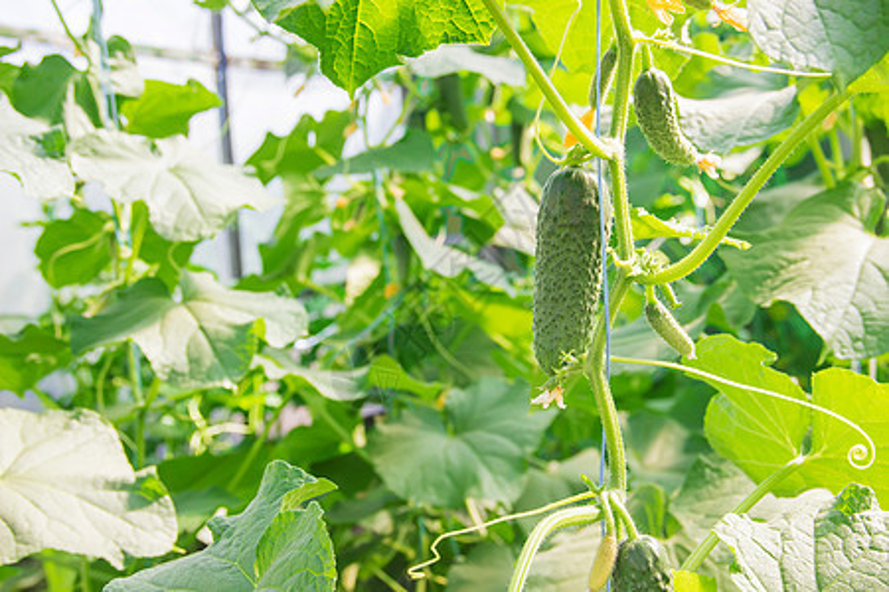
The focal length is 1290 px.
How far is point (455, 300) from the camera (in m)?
1.210
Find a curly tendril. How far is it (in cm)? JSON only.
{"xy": [852, 456], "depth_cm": 66.1}
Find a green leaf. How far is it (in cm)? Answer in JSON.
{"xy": [192, 328], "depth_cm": 93.0}
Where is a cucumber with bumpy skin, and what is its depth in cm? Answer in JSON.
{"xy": [567, 265], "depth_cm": 55.8}
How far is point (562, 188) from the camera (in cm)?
56.8
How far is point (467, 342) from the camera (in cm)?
124.8
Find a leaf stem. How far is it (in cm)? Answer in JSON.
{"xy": [745, 196], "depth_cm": 59.4}
